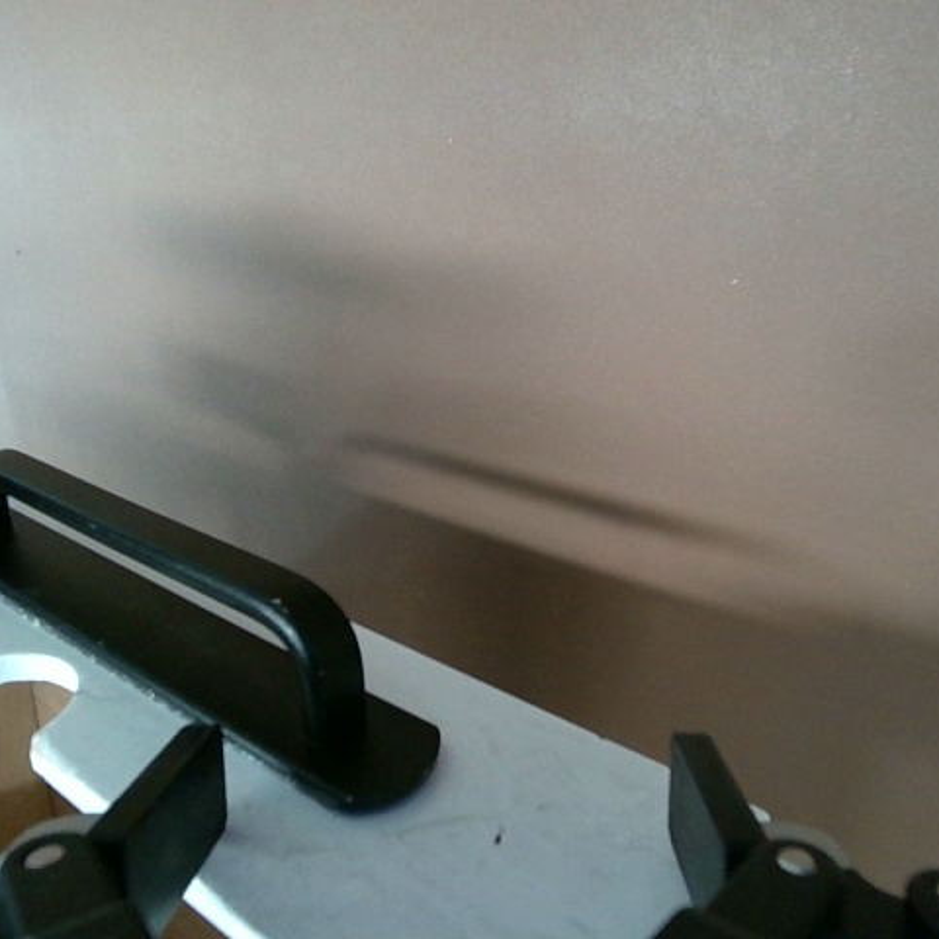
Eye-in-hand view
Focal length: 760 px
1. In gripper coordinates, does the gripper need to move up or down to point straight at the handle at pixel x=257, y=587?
up
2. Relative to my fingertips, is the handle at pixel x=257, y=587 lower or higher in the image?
higher
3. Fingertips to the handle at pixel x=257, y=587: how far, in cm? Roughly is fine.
6 cm
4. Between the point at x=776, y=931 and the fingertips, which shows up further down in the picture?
the point at x=776, y=931
